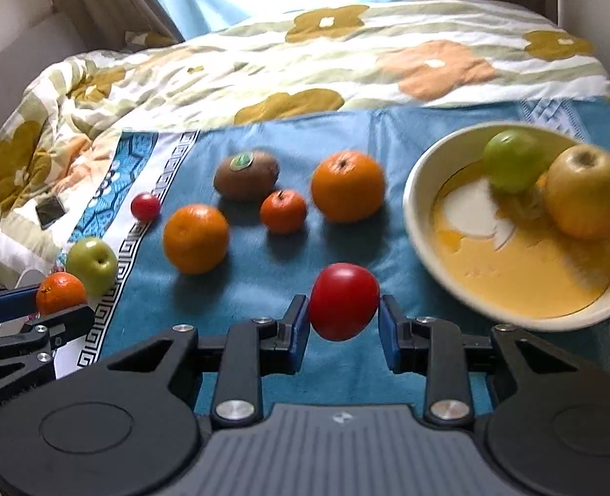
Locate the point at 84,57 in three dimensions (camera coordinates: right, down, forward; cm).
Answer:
(-97.6, -78.2, 120.3)

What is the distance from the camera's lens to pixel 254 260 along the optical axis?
0.306 meters

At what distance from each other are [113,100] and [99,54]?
50.5 cm

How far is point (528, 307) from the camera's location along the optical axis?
0.216 metres

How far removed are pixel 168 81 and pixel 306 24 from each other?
1.630 feet

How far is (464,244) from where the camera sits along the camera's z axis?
0.259 metres

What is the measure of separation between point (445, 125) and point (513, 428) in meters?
0.363

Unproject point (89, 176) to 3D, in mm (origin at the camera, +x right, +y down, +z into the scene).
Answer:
(-594, -181, 863)

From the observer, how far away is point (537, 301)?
8.49 inches

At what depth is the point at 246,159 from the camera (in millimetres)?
331

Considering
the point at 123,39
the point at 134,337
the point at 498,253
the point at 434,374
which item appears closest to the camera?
the point at 434,374

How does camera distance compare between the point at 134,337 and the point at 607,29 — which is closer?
the point at 134,337

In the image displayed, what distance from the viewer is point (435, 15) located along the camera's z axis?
3.028 ft

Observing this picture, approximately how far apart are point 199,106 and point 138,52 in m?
0.694

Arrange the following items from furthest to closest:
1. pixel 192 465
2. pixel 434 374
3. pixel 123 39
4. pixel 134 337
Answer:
pixel 123 39
pixel 134 337
pixel 434 374
pixel 192 465

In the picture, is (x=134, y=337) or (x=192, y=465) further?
(x=134, y=337)

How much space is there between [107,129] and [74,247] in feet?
2.904

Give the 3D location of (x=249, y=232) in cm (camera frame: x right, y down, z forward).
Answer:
(-5.0, -1.3, 32.6)

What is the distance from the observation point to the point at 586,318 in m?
0.171

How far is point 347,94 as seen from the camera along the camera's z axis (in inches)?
29.97

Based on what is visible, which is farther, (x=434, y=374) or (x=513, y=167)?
(x=513, y=167)

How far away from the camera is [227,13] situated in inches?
56.17

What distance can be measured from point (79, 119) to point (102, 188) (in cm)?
77.9
